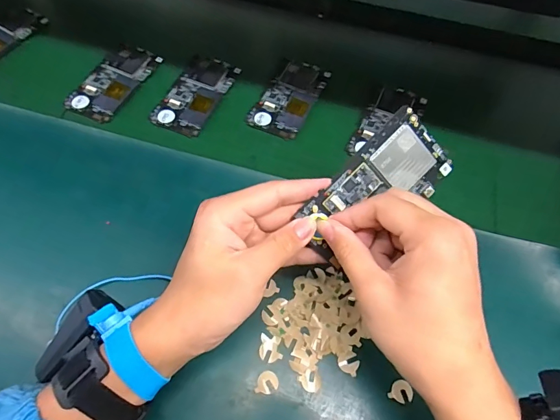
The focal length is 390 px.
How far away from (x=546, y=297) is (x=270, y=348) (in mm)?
260

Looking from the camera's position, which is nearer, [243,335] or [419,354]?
[419,354]

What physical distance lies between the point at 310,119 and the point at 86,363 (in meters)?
0.34

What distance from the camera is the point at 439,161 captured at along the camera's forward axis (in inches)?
12.13

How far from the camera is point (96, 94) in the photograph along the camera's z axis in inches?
18.70

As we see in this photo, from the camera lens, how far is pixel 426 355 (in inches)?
8.84

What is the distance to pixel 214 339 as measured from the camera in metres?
0.26

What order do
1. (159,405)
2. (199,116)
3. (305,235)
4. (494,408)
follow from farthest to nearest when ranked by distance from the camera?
(199,116)
(159,405)
(305,235)
(494,408)

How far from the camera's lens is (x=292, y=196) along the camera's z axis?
0.28 m

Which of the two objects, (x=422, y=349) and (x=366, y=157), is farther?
(x=366, y=157)

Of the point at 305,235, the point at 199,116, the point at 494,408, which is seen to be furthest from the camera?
the point at 199,116

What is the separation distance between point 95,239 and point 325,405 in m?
0.26

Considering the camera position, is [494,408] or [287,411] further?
[287,411]

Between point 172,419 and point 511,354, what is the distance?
0.977 feet

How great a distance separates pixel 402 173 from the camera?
30.0 centimetres

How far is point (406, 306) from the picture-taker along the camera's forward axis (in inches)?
8.94

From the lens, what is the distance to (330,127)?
46.9cm

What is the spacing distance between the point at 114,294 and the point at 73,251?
6.6 centimetres

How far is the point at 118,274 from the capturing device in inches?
14.52

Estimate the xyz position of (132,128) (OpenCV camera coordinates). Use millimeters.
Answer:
(-170, -94, 448)

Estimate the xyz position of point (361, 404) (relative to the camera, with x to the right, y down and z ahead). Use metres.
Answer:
(0.067, 0.160, 0.321)

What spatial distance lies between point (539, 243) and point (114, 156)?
0.44 m

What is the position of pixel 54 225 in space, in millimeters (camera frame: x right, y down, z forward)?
(-226, 15, 390)
